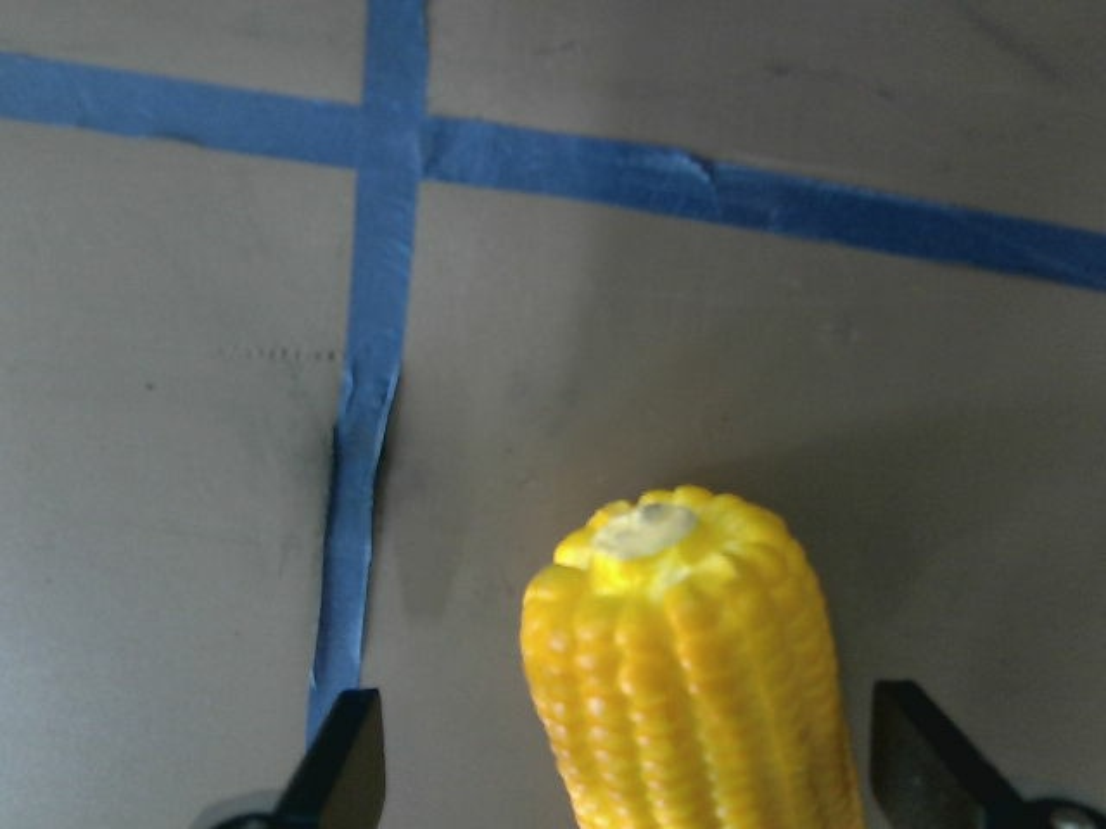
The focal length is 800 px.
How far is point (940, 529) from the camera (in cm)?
15.9
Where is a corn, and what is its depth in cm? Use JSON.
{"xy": [681, 664], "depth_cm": 11.4}
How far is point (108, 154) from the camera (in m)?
0.129
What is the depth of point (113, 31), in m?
0.123
